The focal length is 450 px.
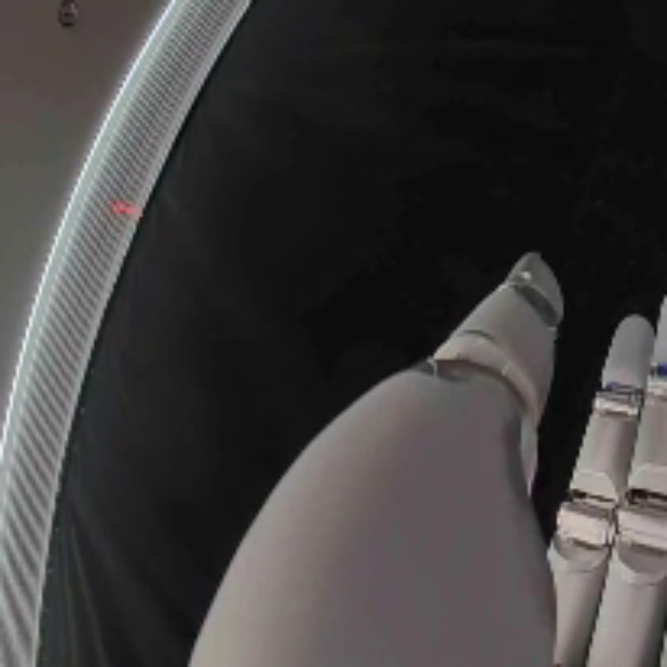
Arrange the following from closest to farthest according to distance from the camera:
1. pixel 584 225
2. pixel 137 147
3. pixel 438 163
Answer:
pixel 584 225 < pixel 438 163 < pixel 137 147

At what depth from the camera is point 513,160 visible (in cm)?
66.9

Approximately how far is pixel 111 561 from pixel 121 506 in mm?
104

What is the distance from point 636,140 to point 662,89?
0.361ft

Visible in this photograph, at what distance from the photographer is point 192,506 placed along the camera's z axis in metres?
0.821

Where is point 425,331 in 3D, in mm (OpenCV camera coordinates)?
(137, -3, 656)

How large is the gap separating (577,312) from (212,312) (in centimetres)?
71.2

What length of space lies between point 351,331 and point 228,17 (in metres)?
1.164

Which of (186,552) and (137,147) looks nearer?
(186,552)

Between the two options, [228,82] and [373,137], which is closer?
[373,137]

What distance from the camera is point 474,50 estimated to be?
31.53 inches

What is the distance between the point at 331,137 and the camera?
919mm

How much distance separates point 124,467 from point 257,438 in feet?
1.391

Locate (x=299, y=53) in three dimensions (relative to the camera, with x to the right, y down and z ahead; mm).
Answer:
(-123, -582, 1120)

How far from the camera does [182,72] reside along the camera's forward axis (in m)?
1.333

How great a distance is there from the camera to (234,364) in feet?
2.815

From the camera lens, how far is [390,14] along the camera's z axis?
0.983m

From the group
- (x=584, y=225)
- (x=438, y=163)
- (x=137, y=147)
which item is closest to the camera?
(x=584, y=225)

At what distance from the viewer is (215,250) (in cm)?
100.5

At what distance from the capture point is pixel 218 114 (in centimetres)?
122.7

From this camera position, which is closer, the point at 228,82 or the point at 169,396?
the point at 169,396

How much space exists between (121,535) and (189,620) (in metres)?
0.279

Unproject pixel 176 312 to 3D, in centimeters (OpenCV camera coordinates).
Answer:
(-36.2, -4.5, 101.9)
